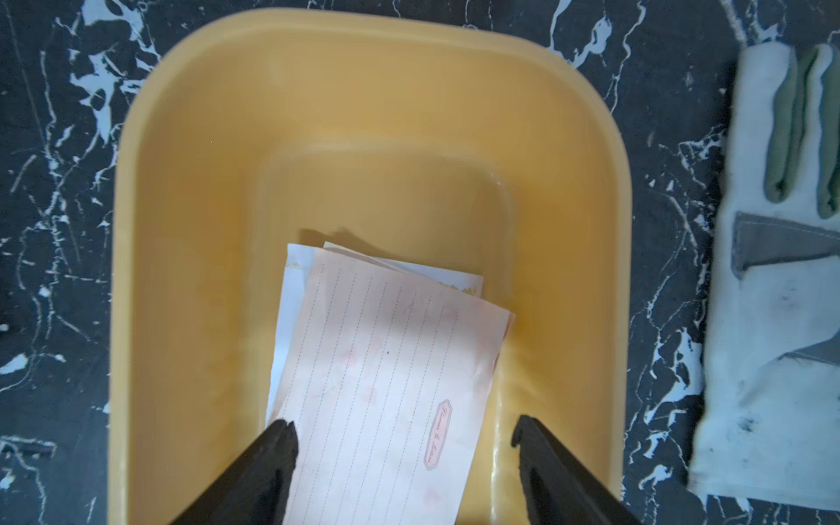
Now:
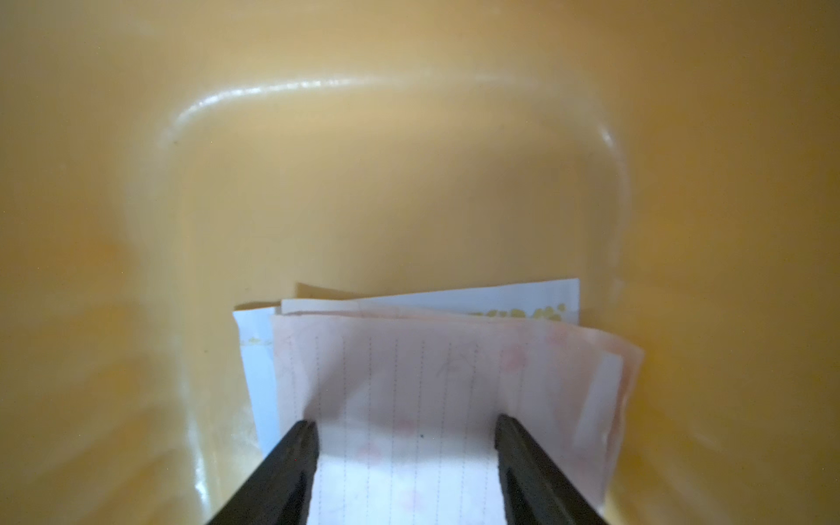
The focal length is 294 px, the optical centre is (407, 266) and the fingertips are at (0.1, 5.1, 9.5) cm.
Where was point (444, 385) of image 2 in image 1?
[407, 319]
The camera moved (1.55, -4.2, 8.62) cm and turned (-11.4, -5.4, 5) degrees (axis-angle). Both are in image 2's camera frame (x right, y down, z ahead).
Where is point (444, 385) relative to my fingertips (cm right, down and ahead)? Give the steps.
Match in image 1: (407, 319)
Lens distortion: small
Corrected for the turn = (407, 319) rotated by (11.4, 5.4, -5) degrees = (437, 259)
Disparity in y = 259 − 385 = -126 px
Pixels from centre = 259 − 266 = -7 px
Depth = (focal length × move down − pixels from centre × move ahead) ÷ disparity = (294 × (-4.2) − (-7) × 8.62) ÷ (-126) = (-1234.8 − (-60.34)) ÷ (-126) = -1174.46 ÷ (-126) = 9.3 cm
Right of the camera ≈ 1.2 cm
Down from the camera ≈ 3.5 cm
From the fingertips = (right, down, depth) − fingertips = (1.2, 3.5, 9.3) − (0.1, 5.1, 9.5) = (1.1, -1.6, -0.2) cm
Would the fingertips close on that exact spot? maybe
